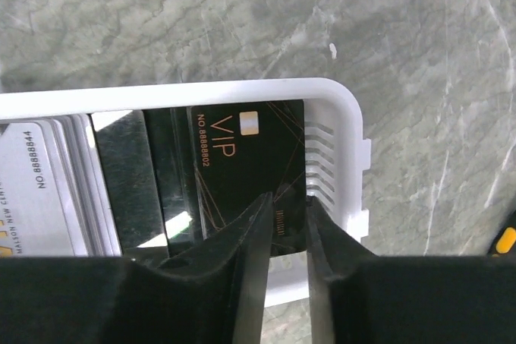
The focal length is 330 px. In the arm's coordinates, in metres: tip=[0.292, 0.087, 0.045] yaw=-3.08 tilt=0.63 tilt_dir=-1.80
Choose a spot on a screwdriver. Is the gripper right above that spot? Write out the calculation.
Screwdriver: pixel (515, 239)
Where the gripper would land: (278, 182)
Error right in the picture ≈ 0.163 m
Error up in the picture ≈ -0.055 m
Picture right, in the arm's axes = (cos(yaw), sin(yaw)) = (cos(-3.08), sin(-3.08)) = (-0.998, -0.062)
Picture up, in the arm's axes = (-sin(yaw), cos(yaw)) = (0.062, -0.998)
Move = error right × picture right + error up × picture up = 0.163 × (-0.998, -0.062) + (-0.055) × (0.062, -0.998) = (-0.166, 0.045) m
New position = tip + move = (0.292, 0.087) + (-0.166, 0.045) = (0.126, 0.132) m
Distance to move = √((-0.166)² + 0.045²) = 0.172 m
Lined up (within 0.02 m)? 0.172 ≥ 0.02, so no
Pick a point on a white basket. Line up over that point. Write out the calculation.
White basket: pixel (337, 148)
Where the gripper would land: (278, 182)
Error right in the picture ≈ 0.026 m
Error up in the picture ≈ 0.021 m
Picture right, in the arm's axes = (cos(yaw), sin(yaw)) = (cos(-3.08), sin(-3.08)) = (-0.998, -0.062)
Picture up, in the arm's axes = (-sin(yaw), cos(yaw)) = (0.062, -0.998)
Move = error right × picture right + error up × picture up = 0.026 × (-0.998, -0.062) + 0.021 × (0.062, -0.998) = (-0.025, -0.023) m
New position = tip + move = (0.292, 0.087) + (-0.025, -0.023) = (0.267, 0.064) m
Distance to move = √((-0.025)² + (-0.023)²) = 0.034 m
Lined up before the move (within 0.02 m)? 0.034 ≥ 0.02, so no
